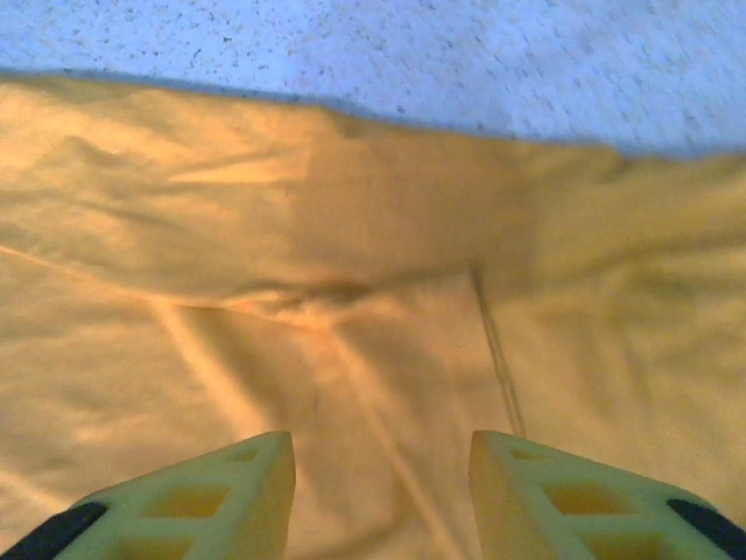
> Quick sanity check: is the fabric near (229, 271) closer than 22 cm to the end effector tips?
yep
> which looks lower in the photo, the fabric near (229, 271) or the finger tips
the finger tips
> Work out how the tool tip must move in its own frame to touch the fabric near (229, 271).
left: 7.4 cm, down: 2.2 cm, forward: 13.7 cm
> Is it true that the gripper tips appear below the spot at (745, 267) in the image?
yep
